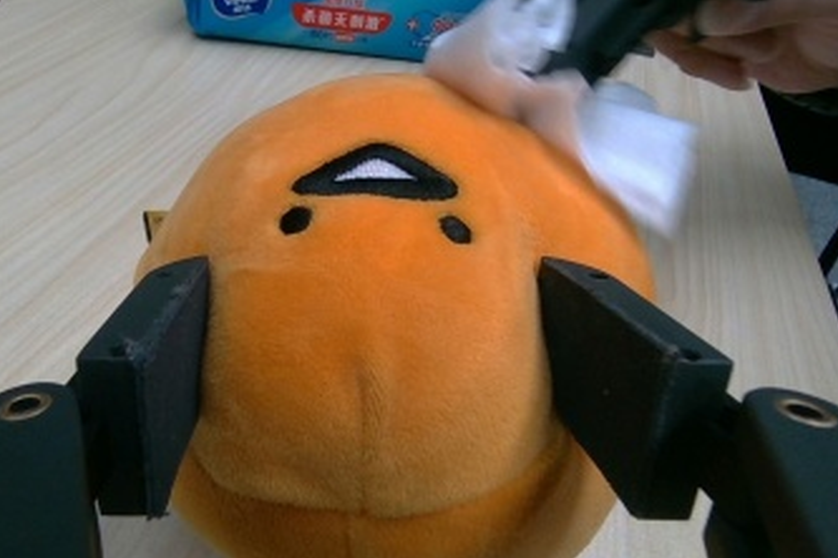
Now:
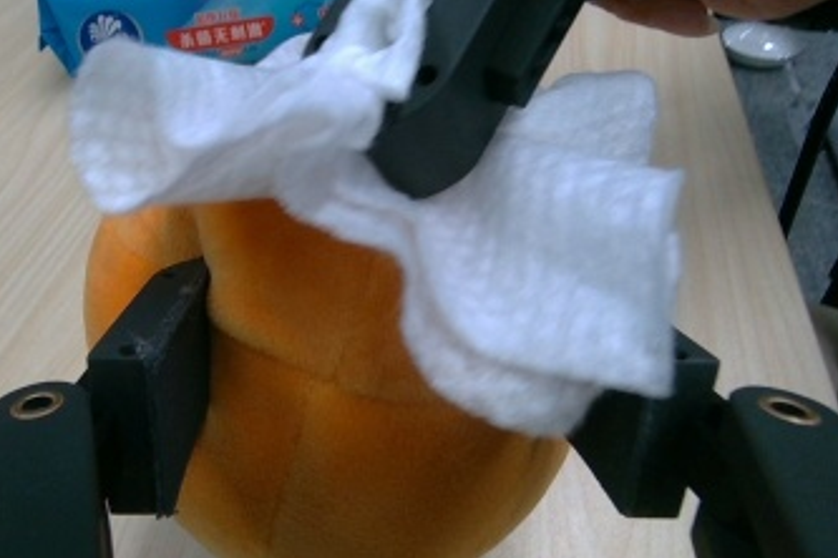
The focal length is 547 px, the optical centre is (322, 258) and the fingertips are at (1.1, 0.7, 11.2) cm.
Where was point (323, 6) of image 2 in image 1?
[441, 16]
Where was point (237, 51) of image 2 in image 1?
[349, 38]
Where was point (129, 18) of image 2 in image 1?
out of view
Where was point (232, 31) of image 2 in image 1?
[352, 18]
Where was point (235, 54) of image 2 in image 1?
[347, 40]
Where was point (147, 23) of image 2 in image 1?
out of view
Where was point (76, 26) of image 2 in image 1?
out of view
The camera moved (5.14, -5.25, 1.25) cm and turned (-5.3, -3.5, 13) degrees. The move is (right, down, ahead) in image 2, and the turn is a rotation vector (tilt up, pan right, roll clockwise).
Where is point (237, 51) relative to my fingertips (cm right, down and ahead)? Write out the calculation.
Match in image 1: (349, 38)
Lens distortion: small
Without the rotation = (349, 38) rotated by (5.3, 3.5, -13) degrees = (326, -28)
Parallax in x = 326 − 237 = 89 px
Pixels from centre = 326 − 322 = 4 px
Depth = (focal length × move right − pixels from centre × move ahead) / parallax = (547 × 5.14 − 4 × 1.25) / 89 = (2811.58 − 5) / 89 = 2806.58 / 89 = 31.5 cm
Right of the camera = (x − centre x) × depth / focal length = (237 − 322) × 31.5 / 547 = -4.9 cm
Down from the camera = (y − centre y) × depth / focal length = (51 − 258) × 31.5 / 547 = -11.9 cm
From the fingertips = (right, down, depth) − fingertips = (-4.9, -11.9, 31.5) − (1.1, 0.7, 11.2) = (-6.0, -12.6, 20.3) cm
Is that point where the fingertips would close? no
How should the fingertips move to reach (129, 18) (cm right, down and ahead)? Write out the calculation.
Match in image 1: out of view, so can't triangulate
Depth ≈ 29.6 cm
Right of the camera = (x − centre x) × depth / focal length = (129 − 322) × 29.6 / 547 = -10.4 cm
Down from the camera = (y − centre y) × depth / focal length = (18 − 258) × 29.6 / 547 = -13.0 cm
From the fingertips = (right, down, depth) − fingertips = (-10.4, -13.0, 29.6) − (1.1, 0.7, 11.2) = (-11.5, -13.7, 18.4) cm
Is that point where the fingertips would close? no
